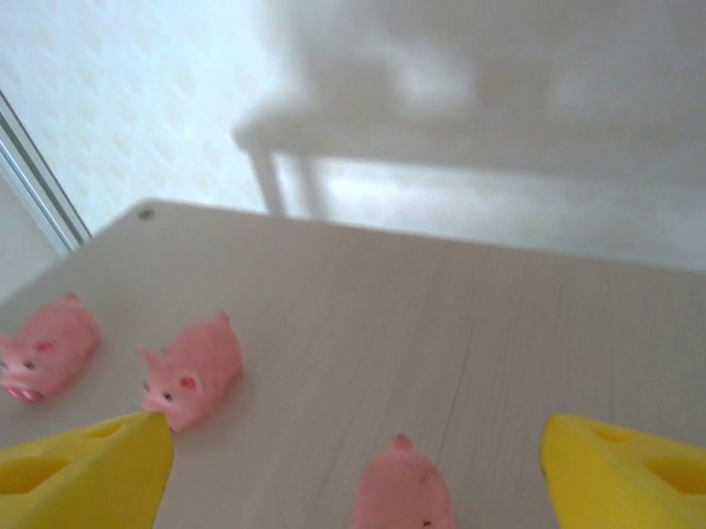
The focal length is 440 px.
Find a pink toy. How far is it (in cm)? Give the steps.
Position in the image: (50, 352)
Edges: (26, 322), (69, 381)
Apparent size = sqrt((69 - 26)^2 + (381 - 322)^2) = 73 px
Physical size ≈ 3.3 cm
Distance from the camera = focal length * physical size / apparent size = 440 * 3.3 / 73 = 19.9 cm
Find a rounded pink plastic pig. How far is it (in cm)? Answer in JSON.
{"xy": [403, 493], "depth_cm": 12.2}
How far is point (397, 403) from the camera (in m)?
0.172
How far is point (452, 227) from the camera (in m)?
0.357
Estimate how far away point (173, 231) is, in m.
0.293
